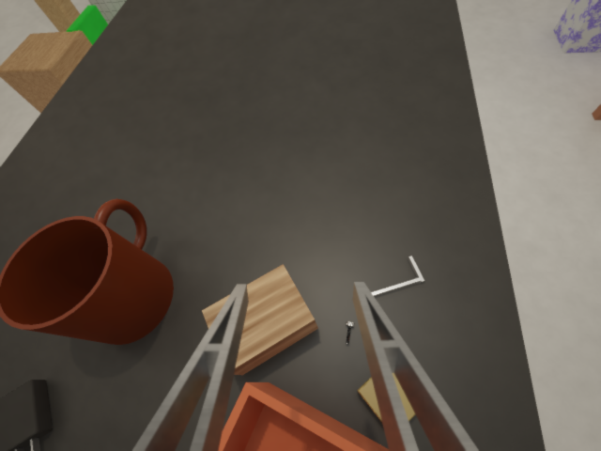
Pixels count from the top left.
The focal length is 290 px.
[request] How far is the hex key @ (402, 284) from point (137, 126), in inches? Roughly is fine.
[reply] roughly 16 in
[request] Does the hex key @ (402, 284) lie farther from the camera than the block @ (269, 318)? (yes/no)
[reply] yes
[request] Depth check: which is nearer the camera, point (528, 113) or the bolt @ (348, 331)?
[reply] the bolt @ (348, 331)
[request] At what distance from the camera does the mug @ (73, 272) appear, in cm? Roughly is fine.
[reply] roughly 28 cm
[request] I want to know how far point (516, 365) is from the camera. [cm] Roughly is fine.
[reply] roughly 23 cm
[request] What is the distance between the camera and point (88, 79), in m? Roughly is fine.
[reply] roughly 0.50 m
